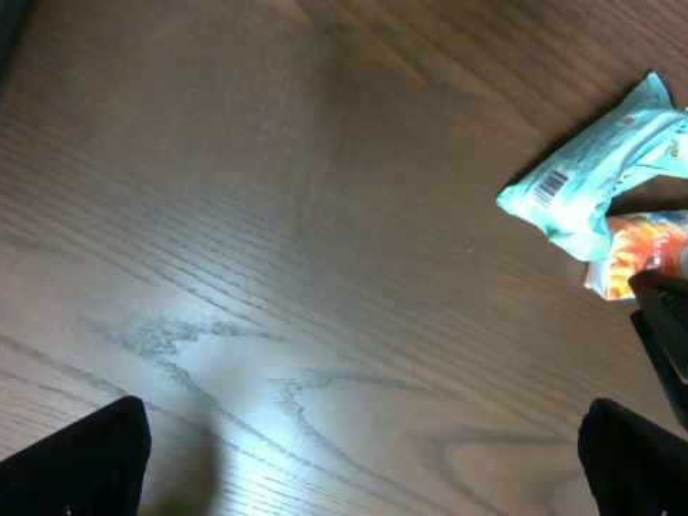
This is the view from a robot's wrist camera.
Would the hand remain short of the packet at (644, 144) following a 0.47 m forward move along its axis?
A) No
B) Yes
A) No
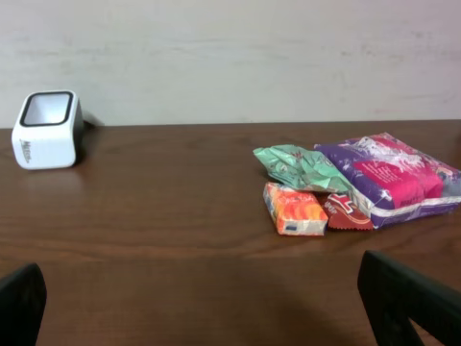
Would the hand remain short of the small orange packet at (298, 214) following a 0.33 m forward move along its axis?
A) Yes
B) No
B) No
